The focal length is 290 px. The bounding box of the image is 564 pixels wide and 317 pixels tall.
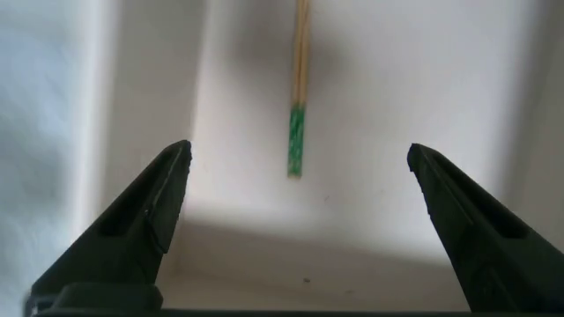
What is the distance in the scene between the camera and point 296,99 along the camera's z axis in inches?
11.76

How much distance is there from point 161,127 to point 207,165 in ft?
0.281

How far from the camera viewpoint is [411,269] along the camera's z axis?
1.001ft

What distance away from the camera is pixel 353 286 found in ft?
1.022

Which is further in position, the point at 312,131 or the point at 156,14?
the point at 312,131

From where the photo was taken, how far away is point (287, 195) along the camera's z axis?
1.020ft

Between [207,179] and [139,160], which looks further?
[207,179]

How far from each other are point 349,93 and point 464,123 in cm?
12.2

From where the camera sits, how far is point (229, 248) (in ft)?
1.045

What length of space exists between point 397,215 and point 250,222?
15.6 cm

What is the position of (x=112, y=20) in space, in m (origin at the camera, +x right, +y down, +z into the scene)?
(-0.095, -0.079, 0.164)

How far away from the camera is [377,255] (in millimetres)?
307

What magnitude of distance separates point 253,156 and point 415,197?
176 millimetres

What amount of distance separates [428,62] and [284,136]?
16.5 centimetres

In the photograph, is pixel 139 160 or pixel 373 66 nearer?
pixel 139 160

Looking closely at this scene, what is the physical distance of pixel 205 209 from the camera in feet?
1.031

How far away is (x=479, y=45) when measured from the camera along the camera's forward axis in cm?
28.3

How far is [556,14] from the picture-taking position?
0.818 ft

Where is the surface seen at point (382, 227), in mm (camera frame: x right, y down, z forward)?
(110, 73, 305)

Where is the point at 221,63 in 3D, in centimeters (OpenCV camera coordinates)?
(-5.9, -9.8, 29.6)

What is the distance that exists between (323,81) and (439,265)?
229 mm
